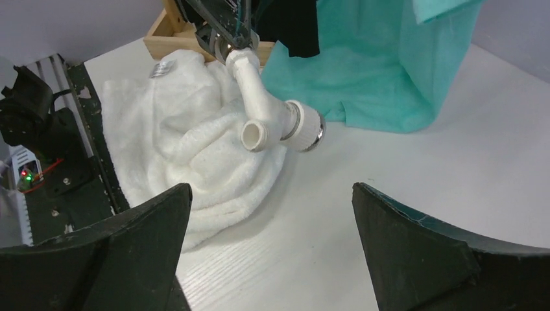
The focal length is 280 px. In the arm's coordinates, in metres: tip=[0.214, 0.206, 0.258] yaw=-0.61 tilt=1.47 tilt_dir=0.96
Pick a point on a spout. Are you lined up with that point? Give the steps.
Spout: at (287, 123)
Spot straight below the gripper: (288, 277)
Offset right in the picture ≈ 0.010 m
Offset up in the picture ≈ 0.058 m
Picture right, in the arm's axes = (cos(yaw), sin(yaw)) = (cos(-0.61), sin(-0.61)) = (0.820, -0.573)
Picture up, in the arm's axes = (-sin(yaw), cos(yaw)) = (0.573, 0.820)
Move = offset right × picture right + offset up × picture up = 0.010 × (0.820, -0.573) + 0.058 × (0.573, 0.820) = (0.041, 0.042) m
New position = tip + move = (0.214, 0.206) + (0.041, 0.042) = (0.255, 0.248) m
Distance to move = √(0.041² + 0.042²) = 0.059 m
Lined up (within 0.02 m)? 0.059 ≥ 0.02, so no
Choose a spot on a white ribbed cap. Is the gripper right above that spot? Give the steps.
White ribbed cap: at (306, 137)
Spot straight below the gripper: (288, 277)
Offset right in the picture ≈ 0.024 m
Offset up in the picture ≈ 0.058 m
Picture right, in the arm's axes = (cos(yaw), sin(yaw)) = (cos(-0.61), sin(-0.61)) = (0.820, -0.573)
Picture up, in the arm's axes = (-sin(yaw), cos(yaw)) = (0.573, 0.820)
Move = offset right × picture right + offset up × picture up = 0.024 × (0.820, -0.573) + 0.058 × (0.573, 0.820) = (0.053, 0.034) m
New position = tip + move = (0.214, 0.206) + (0.053, 0.034) = (0.267, 0.240) m
Distance to move = √(0.053² + 0.034²) = 0.063 m
Lined up (within 0.02 m)? 0.063 ≥ 0.02, so no
